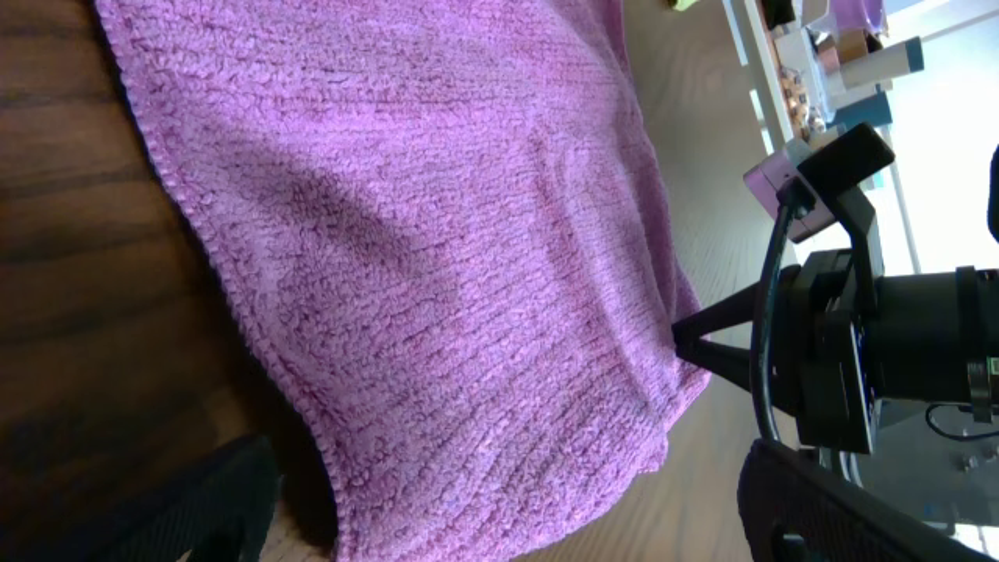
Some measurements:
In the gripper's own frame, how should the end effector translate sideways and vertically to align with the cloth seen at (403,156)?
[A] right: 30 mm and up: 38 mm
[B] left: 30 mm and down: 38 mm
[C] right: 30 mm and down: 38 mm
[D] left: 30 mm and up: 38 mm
[D]
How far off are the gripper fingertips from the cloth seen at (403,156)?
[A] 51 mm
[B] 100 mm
[B]
